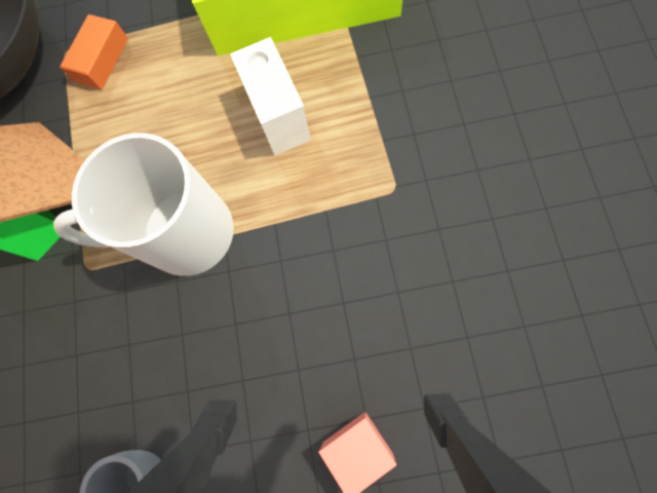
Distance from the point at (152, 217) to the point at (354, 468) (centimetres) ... 27.2
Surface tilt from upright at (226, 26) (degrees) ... 0
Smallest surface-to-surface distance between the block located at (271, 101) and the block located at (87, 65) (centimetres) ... 14.5
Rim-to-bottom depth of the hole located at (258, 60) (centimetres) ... 0.7
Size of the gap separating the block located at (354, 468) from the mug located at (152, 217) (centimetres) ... 17.4
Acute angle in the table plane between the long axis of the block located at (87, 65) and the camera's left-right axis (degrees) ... 71
